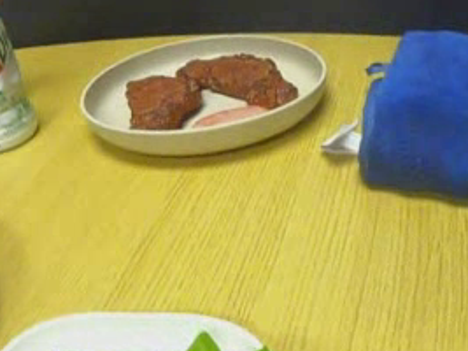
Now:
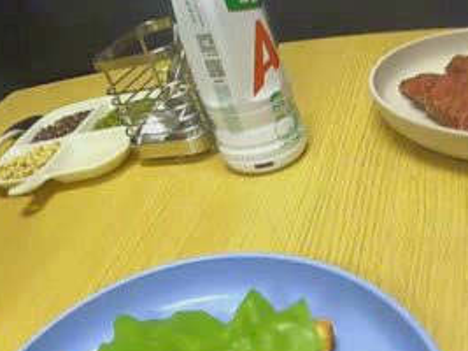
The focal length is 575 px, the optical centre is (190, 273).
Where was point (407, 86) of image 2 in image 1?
[130, 87]
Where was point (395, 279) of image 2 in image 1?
[17, 236]
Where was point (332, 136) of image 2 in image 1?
[55, 124]
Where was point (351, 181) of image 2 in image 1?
[43, 163]
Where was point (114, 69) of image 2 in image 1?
out of view
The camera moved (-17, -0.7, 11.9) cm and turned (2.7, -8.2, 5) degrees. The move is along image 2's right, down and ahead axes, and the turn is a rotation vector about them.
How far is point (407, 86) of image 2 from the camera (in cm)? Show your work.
In image 1: (130, 87)
Lens distortion: too large to triangulate
Depth by eye ≈ 41.7 cm
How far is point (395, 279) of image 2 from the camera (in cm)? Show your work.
In image 1: (17, 236)
Lens distortion: too large to triangulate
Depth by eye ≈ 28.1 cm
